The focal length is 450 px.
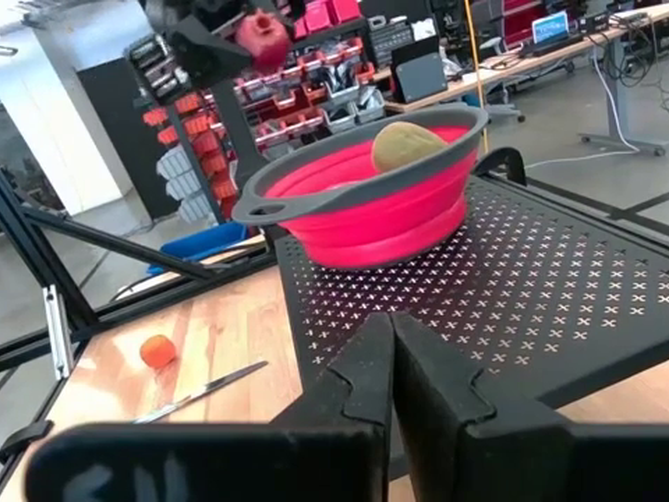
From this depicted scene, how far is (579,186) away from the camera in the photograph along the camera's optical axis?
264.6cm

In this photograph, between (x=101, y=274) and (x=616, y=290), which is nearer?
(x=616, y=290)

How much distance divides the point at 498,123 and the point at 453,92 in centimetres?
233.7

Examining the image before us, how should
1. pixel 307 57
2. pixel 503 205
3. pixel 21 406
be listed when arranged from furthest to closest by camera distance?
pixel 21 406 → pixel 307 57 → pixel 503 205

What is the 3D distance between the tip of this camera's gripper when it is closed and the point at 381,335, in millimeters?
21

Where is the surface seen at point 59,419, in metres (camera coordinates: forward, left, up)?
(0.570, 0.349, -0.213)

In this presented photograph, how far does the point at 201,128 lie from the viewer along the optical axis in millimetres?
2603

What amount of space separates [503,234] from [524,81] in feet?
17.85

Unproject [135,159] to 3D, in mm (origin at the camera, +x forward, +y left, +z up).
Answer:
(4260, 1873, 862)

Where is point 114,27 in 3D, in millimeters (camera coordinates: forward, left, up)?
(4663, 2273, 2319)

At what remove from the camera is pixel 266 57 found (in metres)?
0.38

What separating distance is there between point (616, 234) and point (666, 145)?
312.7cm

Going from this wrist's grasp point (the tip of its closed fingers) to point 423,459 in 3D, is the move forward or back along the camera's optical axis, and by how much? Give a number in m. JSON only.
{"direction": "back", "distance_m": 0.033}

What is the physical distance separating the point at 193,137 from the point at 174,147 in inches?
7.82

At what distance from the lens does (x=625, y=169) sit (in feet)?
8.60

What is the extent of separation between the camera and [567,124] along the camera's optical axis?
11.950 ft

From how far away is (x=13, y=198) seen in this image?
66.6cm

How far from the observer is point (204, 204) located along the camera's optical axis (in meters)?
2.83

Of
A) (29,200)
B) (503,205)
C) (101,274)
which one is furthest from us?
(101,274)

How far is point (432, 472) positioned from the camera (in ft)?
0.23

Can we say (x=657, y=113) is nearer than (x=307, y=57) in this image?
No

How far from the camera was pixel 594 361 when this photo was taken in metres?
0.20

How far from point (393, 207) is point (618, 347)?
0.488 feet

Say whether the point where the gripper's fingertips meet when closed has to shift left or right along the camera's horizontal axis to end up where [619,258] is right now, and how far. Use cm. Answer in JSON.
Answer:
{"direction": "right", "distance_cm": 15.4}

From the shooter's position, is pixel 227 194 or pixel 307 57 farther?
pixel 227 194

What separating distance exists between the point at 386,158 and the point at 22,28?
5.74m

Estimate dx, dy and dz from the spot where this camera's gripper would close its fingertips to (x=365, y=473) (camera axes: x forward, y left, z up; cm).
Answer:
(-7.4, 1.0, 0.1)
